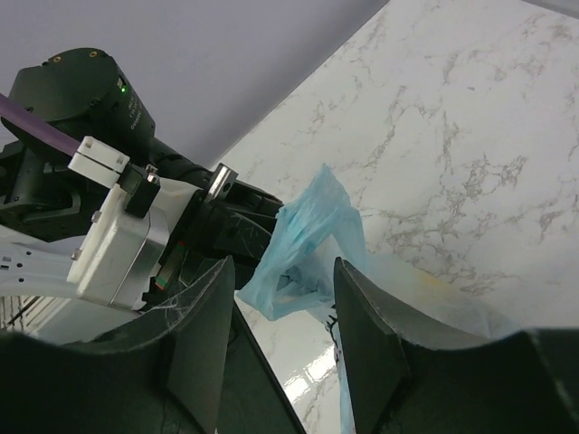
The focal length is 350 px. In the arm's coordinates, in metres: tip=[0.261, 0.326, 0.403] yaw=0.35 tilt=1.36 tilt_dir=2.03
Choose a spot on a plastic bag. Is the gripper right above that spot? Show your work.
Plastic bag: pixel (318, 226)
Going straight down, the gripper lands at: (414, 352)
Offset right in the image: about 0.011 m (as if seen from straight overhead; perspective puts the point's pixel left of the landing spot)
Offset up in the image: about 0.024 m
Image right, in the arm's axes = (cos(yaw), sin(yaw)) = (cos(0.35), sin(0.35)) = (0.939, 0.343)
Image up, in the arm's axes = (-sin(yaw), cos(yaw)) = (-0.343, 0.939)
Move = offset right * image right + offset up * image up = 0.011 * (0.939, 0.343) + 0.024 * (-0.343, 0.939) = (0.002, 0.026) m
Target = tip + move = (0.261, 0.326) + (0.002, 0.026) = (0.263, 0.352) m
Length of the move = sqrt(0.002^2 + 0.026^2) = 0.026 m
Lined up (within 0.02 m)? 0.026 >= 0.02, so no
